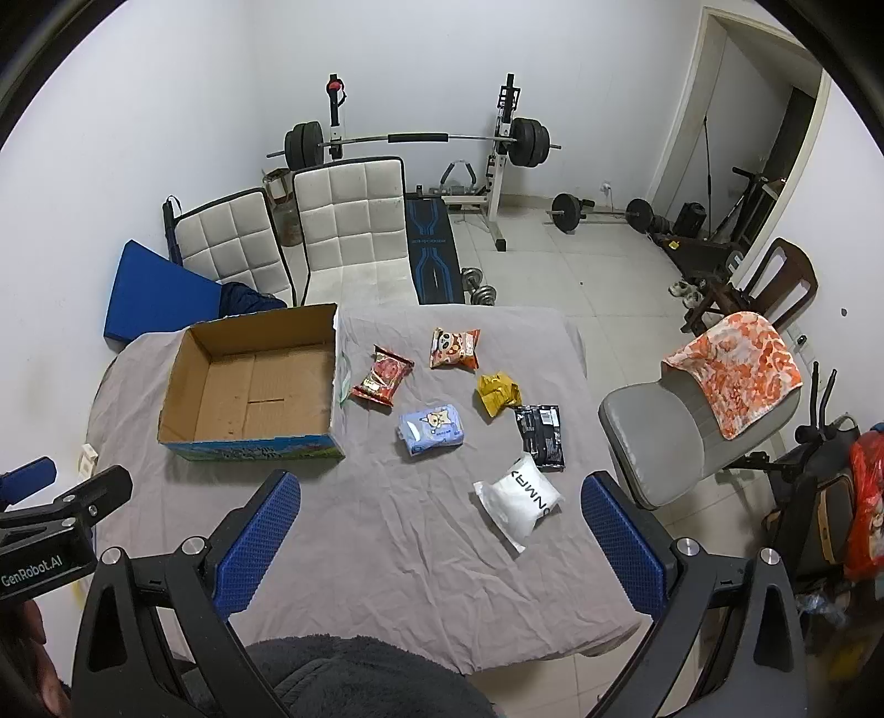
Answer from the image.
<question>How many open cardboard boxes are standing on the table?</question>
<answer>Just one</answer>
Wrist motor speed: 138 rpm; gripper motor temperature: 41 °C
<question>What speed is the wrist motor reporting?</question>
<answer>The wrist motor is reporting a speed of 138 rpm.</answer>
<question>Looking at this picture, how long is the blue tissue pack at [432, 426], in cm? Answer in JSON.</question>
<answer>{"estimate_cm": 10.1}</answer>
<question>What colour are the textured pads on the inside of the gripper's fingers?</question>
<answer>The pads on the gripper's fingers are blue.</answer>
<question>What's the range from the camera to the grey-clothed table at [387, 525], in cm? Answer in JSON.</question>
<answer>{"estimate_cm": 48.5}</answer>
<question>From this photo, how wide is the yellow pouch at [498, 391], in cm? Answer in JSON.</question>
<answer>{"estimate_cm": 6.9}</answer>
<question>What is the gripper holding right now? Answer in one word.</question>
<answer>Nothing</answer>
